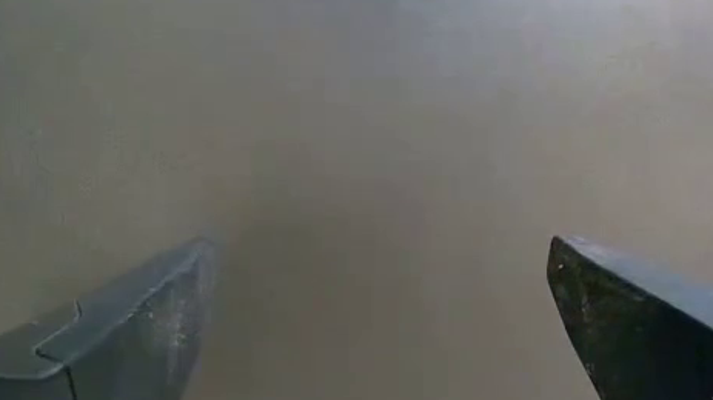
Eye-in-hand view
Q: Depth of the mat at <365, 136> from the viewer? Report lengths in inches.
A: Depth: 7.4 inches.
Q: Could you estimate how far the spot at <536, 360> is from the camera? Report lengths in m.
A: It's about 0.201 metres away.
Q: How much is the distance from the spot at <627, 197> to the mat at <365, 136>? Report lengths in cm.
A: Roughly 12.0 centimetres in a straight line.
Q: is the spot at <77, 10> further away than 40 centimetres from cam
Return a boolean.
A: False
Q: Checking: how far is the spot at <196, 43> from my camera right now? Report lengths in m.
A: 0.174 metres.
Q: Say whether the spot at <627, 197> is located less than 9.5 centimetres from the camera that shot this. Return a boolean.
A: False
